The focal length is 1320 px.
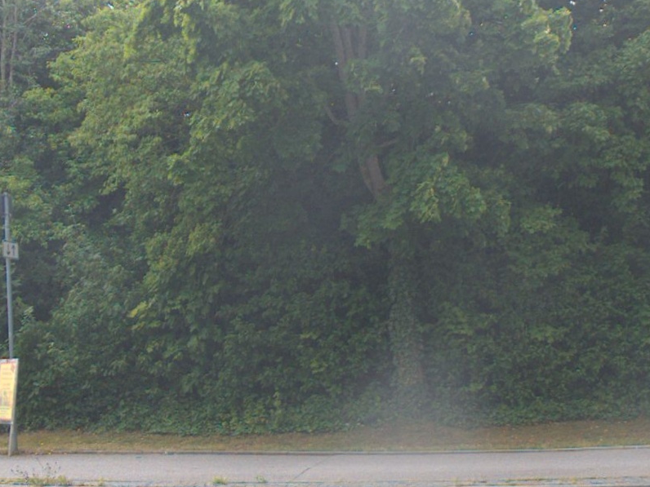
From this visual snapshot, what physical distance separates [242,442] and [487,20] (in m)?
6.10

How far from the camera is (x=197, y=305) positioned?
18.1 metres

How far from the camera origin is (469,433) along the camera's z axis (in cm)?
1704

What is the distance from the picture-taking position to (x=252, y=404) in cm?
1822

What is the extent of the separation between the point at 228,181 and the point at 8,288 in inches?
153

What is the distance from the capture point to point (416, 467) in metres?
13.9

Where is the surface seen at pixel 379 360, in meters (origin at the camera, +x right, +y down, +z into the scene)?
(0.75, 1.55, 18.28)

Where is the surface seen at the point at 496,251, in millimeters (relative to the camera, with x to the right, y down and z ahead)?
(2405, 110, 18655)

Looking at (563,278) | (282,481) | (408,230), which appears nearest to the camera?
(282,481)

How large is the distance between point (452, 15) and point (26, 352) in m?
7.97

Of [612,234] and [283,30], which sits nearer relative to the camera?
[283,30]

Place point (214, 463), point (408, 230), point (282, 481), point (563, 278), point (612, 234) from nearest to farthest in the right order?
point (282, 481) → point (214, 463) → point (408, 230) → point (563, 278) → point (612, 234)

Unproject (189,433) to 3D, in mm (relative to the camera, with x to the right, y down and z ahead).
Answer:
(-1879, 2509, 18059)

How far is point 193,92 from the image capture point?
17.6 m

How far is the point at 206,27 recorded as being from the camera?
1474cm

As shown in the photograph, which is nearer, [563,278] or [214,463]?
[214,463]

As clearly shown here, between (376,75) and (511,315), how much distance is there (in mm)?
4346

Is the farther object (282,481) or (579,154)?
(579,154)

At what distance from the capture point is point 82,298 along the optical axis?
19670mm

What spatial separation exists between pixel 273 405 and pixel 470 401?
2.71m

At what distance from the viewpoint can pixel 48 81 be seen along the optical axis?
2315cm

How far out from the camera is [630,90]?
1724 cm

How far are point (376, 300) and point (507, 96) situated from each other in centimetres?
353
